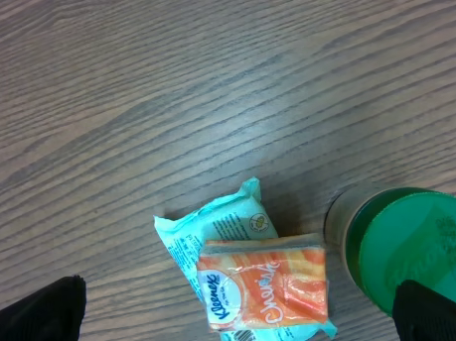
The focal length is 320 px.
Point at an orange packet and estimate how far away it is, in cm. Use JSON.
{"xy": [260, 276], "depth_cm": 17.7}
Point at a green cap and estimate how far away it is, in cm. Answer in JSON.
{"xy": [428, 242], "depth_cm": 14.9}
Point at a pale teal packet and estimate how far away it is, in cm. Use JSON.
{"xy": [231, 219], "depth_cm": 20.7}
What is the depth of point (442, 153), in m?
0.229
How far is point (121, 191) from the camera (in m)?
0.245
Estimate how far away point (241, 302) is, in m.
0.178
